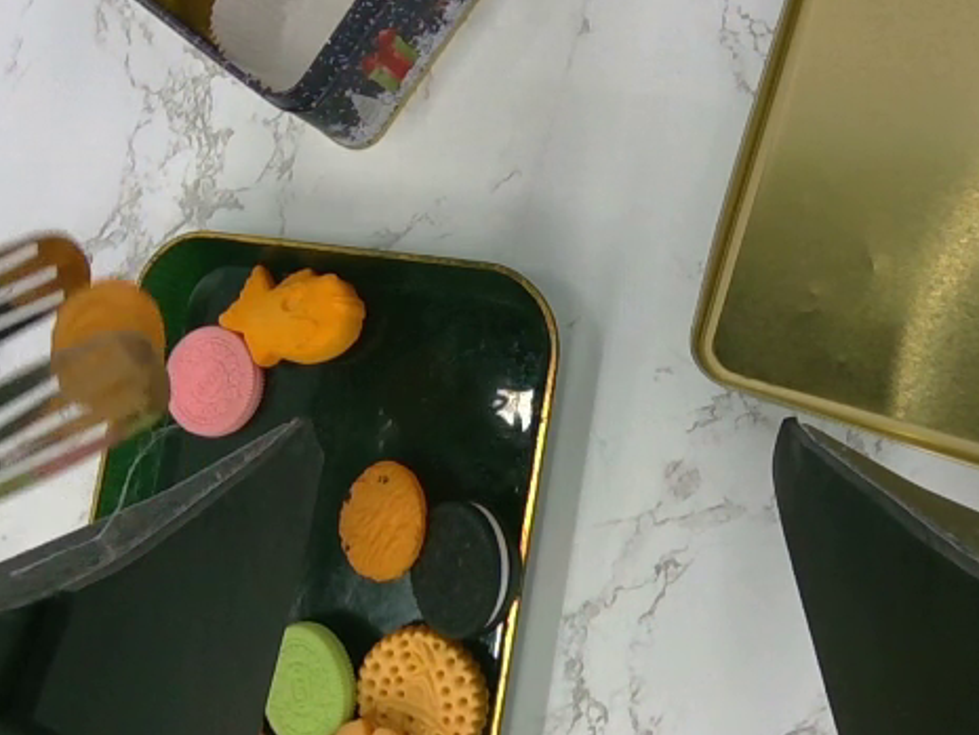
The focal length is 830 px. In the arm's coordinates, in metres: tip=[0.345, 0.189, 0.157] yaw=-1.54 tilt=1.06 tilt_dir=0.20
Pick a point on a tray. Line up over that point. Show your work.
Tray: pixel (969, 257)
Spot straight below the gripper: (667, 458)
Gap right in the image: about 0.100 m
Gap up in the image: about 0.061 m
Image right, in the arm's axes = (cos(yaw), sin(yaw)) = (cos(-1.54), sin(-1.54)) = (0.031, -1.000)
Image up, in the arm's axes = (-sin(yaw), cos(yaw)) = (1.000, 0.031)
Move = gap right * image right + gap up * image up = 0.100 * (0.031, -1.000) + 0.061 * (1.000, 0.031) = (0.064, -0.098) m
Target = tip + move = (0.345, 0.189) + (0.064, -0.098) = (0.409, 0.091) m
Length of the move = sqrt(0.064^2 + (-0.098)^2) = 0.117 m
Already lined up (within 0.02 m)? 0.117 >= 0.02, so no
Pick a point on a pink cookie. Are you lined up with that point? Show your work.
Pink cookie: pixel (215, 382)
Spot straight below the gripper: (667, 458)
Gap right in the image: about -0.178 m
Gap up in the image: about 0.031 m
Image right, in the arm's axes = (cos(yaw), sin(yaw)) = (cos(-1.54), sin(-1.54)) = (0.031, -1.000)
Image up, in the arm's axes = (-sin(yaw), cos(yaw)) = (1.000, 0.031)
Move = gap right * image right + gap up * image up = -0.178 * (0.031, -1.000) + 0.031 * (1.000, 0.031) = (0.025, 0.179) m
Target = tip + move = (0.345, 0.189) + (0.025, 0.179) = (0.370, 0.368) m
Length of the move = sqrt(0.025^2 + 0.179^2) = 0.181 m
Lined up (within 0.02 m)? 0.181 >= 0.02, so no
